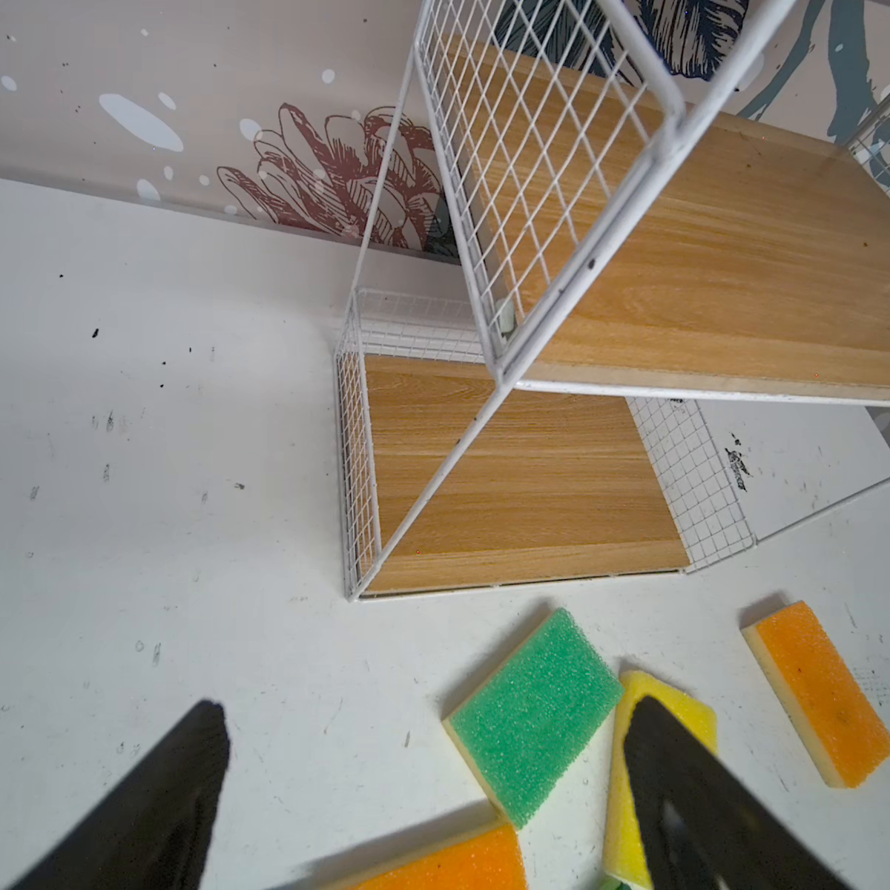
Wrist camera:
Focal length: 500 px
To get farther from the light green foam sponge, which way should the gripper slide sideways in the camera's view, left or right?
left
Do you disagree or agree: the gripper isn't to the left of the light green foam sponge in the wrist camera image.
disagree
